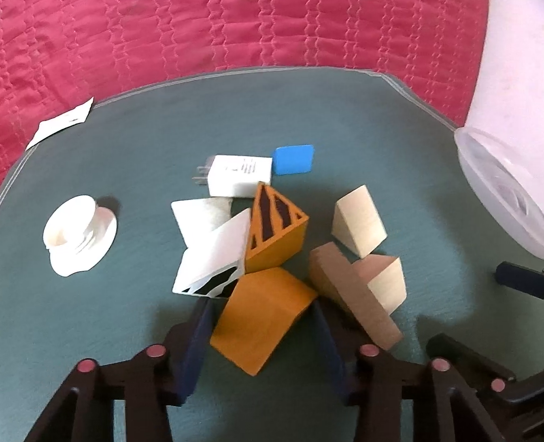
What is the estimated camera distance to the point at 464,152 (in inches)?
7.64

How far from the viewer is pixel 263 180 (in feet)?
0.538

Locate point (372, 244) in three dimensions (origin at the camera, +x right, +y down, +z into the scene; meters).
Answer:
(0.064, 0.014, 0.149)

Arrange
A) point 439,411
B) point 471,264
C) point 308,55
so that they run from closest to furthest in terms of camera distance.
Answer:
point 439,411 → point 471,264 → point 308,55

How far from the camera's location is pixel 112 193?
0.184m

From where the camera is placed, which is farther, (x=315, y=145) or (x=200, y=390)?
(x=315, y=145)

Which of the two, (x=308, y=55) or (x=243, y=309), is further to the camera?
(x=308, y=55)

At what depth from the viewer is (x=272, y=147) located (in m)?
0.228

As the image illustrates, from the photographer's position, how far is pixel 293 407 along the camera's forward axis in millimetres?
90

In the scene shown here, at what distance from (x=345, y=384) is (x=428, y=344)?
0.264 ft

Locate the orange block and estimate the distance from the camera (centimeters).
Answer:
(263, 317), 10.1 centimeters

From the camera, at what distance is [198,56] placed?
40.6cm

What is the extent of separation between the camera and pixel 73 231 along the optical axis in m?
0.128

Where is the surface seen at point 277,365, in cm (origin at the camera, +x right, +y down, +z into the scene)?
(0.3, 6.8, 10.4)

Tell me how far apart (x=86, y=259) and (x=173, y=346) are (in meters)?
0.109

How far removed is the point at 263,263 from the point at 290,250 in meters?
0.020

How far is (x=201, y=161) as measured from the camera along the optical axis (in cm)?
21.2

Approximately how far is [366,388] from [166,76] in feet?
1.796
